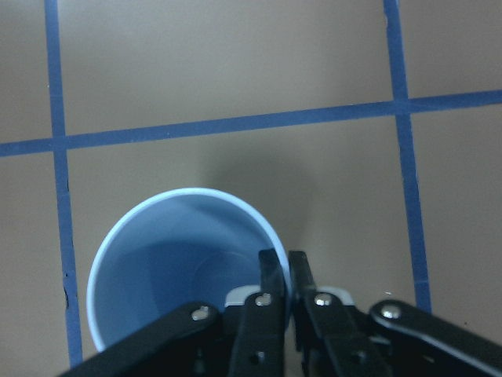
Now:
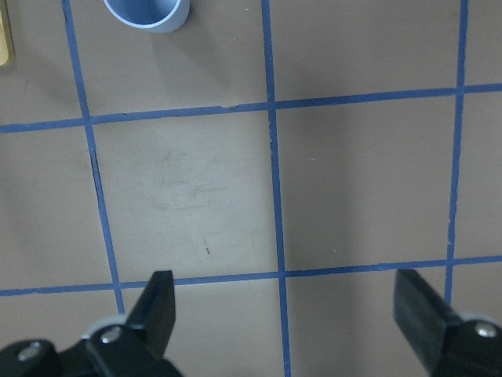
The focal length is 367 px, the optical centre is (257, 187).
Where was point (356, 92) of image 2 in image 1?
out of view
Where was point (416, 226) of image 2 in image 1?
out of view
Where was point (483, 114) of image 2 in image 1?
out of view
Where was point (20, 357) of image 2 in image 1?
on the gripper
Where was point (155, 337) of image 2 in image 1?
on the gripper
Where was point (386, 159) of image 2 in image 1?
out of view
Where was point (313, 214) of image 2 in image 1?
out of view
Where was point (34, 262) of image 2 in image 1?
out of view
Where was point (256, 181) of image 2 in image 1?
out of view
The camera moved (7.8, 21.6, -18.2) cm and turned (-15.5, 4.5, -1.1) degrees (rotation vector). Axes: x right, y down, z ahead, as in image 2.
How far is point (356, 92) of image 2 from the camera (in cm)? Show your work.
Match in image 1: out of view, so can't triangulate
Depth by eye ~ 46.6 cm
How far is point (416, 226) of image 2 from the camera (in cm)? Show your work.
Match in image 1: out of view, so can't triangulate
Depth by eye ~ 51.0 cm
